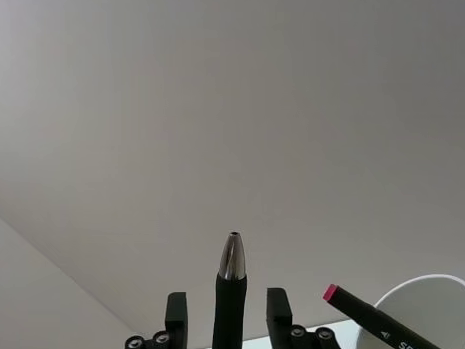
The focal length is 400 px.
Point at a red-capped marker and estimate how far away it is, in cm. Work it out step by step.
Location: (389, 333)
Opposite edges: (381, 340), (395, 319)
Apparent size = sqrt((395 - 381)^2 + (340 - 319)^2) = 25 px
Physical size ≈ 1.8 cm
Distance = focal length * physical size / apparent size = 400 * 1.8 / 25 = 28.8 cm
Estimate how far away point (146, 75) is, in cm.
39.7
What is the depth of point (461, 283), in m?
0.246
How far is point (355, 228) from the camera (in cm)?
40.1
